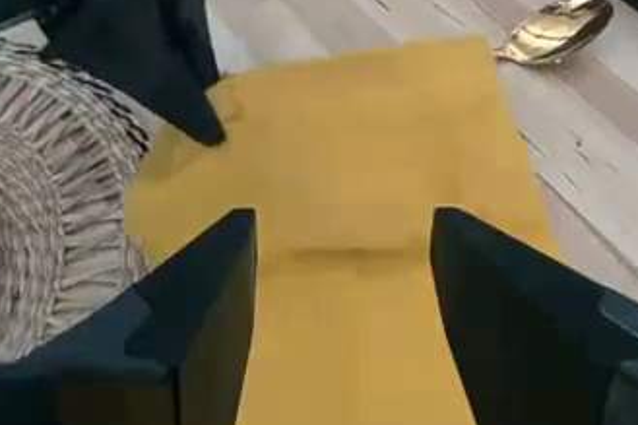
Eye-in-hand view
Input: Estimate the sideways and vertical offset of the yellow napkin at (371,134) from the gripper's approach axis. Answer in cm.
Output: 4.4 right, 8.6 down
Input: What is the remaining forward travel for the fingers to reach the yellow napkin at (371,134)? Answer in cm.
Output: 26.3
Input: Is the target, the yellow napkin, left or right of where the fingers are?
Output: right
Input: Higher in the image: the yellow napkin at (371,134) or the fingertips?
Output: the yellow napkin at (371,134)
